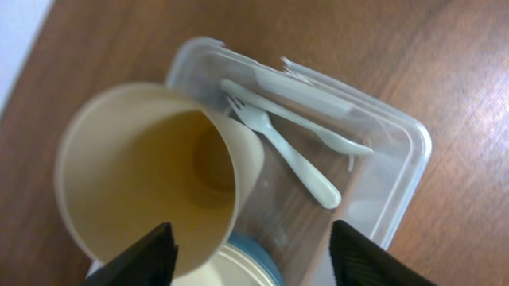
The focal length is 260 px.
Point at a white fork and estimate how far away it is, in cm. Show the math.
Pixel: (253, 115)
Edge pixels: (237, 98), (338, 205)
Apparent span = sqrt((338 - 237)^2 + (205 - 98)^2) = 147 px
True span ≈ 15.0 cm
Depth = focal length * true span / apparent span = 260 * 15.0 / 147 = 26.5 cm
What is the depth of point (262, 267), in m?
0.20
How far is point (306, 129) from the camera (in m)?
0.27
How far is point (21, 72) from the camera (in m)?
0.34
